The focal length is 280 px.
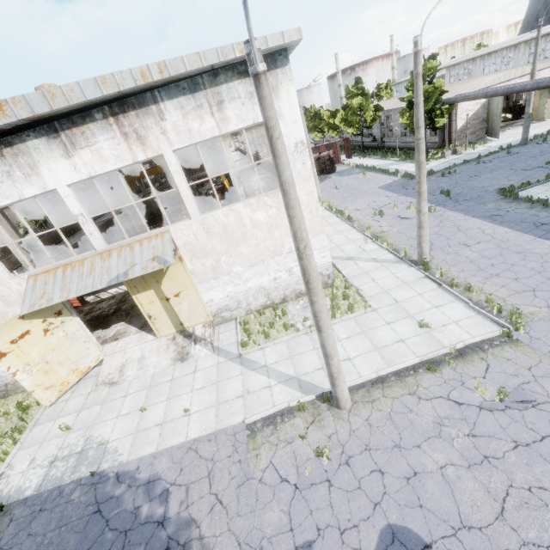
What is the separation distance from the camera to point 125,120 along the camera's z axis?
9586mm

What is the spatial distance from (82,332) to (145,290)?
12.0ft

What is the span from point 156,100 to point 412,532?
13.8 meters

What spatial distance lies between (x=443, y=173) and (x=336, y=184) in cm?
1100

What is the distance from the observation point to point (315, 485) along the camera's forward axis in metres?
6.80

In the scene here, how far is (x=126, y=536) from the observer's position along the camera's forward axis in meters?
6.99

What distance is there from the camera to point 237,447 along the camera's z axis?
819cm

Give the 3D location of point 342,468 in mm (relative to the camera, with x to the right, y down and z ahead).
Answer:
(1704, 4894, 6945)

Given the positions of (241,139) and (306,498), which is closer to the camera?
(306,498)

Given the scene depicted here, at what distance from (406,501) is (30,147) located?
594 inches

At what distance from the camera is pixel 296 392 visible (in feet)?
30.3

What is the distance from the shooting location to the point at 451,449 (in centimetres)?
664

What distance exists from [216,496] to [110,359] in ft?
29.8

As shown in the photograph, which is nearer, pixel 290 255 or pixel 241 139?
pixel 290 255

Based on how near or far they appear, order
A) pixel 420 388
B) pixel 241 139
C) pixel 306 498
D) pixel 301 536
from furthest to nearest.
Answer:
1. pixel 241 139
2. pixel 420 388
3. pixel 306 498
4. pixel 301 536

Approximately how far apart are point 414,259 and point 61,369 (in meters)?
17.2

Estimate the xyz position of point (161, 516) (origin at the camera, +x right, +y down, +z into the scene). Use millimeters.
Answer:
(-2947, 6287, 7172)

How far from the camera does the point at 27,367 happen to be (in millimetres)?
10969

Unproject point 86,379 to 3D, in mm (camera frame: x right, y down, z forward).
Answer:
(-9003, 4983, 13125)

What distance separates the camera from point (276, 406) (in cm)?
882

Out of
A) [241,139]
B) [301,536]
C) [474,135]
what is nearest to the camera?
[301,536]

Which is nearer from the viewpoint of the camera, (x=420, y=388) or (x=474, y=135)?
(x=420, y=388)

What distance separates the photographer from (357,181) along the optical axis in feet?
98.4
